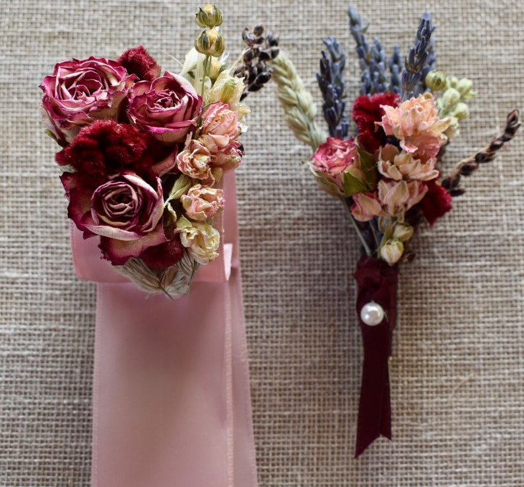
Q1. The dried pink rose at (117, 214) — depth?
A1. 21.9 cm

Q2. The pink ribbon tail at (172, 377) — depth?
A2. 27.0 cm

Q3. The dried flower corsage at (383, 175) — depth?
A3. 26.3 cm

